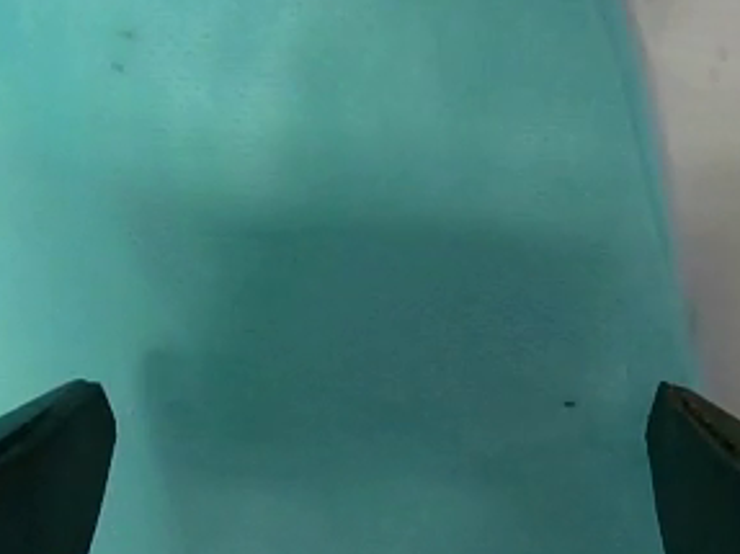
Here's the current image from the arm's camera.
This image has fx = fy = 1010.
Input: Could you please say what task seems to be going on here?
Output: Unclear; an open gripper is over a teal surface
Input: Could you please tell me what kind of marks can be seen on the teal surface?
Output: A few small dark specks
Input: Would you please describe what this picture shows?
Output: A close, slightly blurry view of a mostly plain teal surface with a soft shadow across it, a pale area along the right side, and two dark gripper fingers at the lower corners.
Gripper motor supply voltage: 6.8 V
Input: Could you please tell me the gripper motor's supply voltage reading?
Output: 6.8 V
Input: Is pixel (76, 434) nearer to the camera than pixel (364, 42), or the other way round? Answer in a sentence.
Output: Pixel (76, 434) is closer.
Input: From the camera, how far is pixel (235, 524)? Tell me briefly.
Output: About 18.8 cm.
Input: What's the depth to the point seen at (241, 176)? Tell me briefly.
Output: Somewhere near 16.6 cm.
